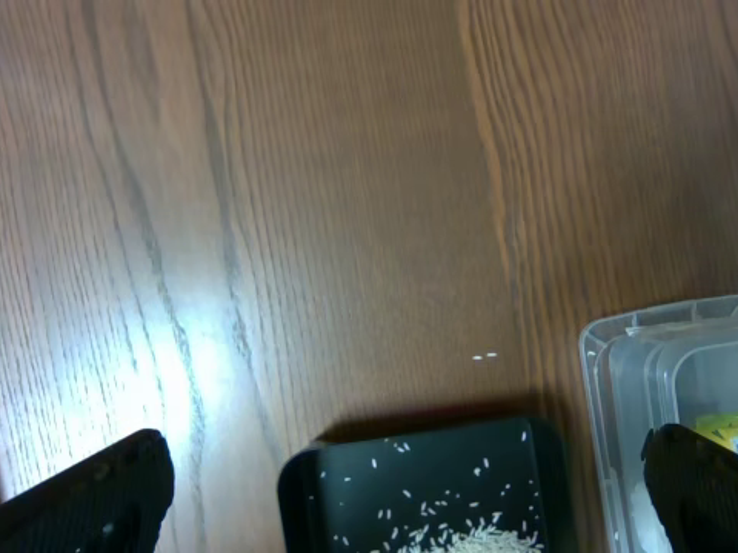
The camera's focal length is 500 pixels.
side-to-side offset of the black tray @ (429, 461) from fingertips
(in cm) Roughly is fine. right: 2 cm
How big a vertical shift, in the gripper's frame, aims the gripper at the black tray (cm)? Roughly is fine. down: 21 cm
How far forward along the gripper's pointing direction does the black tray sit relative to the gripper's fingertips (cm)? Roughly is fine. around 20 cm
